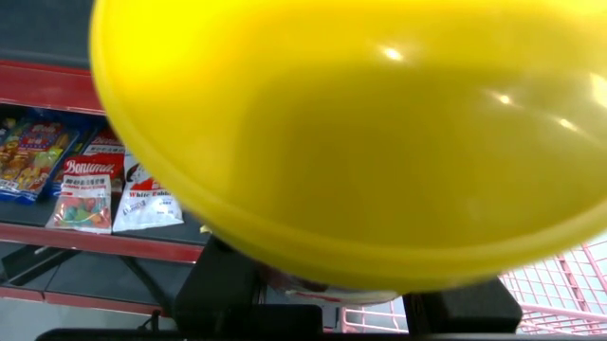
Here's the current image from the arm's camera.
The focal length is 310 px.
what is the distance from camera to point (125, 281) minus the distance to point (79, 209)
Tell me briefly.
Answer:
Compared with point (79, 209), point (125, 281) is farther from the lens by 12.8 inches.
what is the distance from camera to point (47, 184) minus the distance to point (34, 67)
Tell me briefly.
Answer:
Compared with point (34, 67), point (47, 184) is farther from the lens by 14.8 inches.
